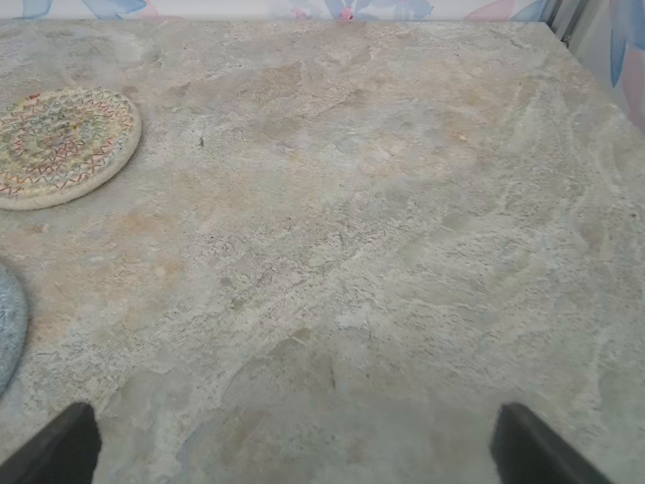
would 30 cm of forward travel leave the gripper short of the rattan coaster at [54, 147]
no
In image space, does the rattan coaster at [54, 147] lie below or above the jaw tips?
above
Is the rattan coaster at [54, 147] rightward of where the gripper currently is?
no
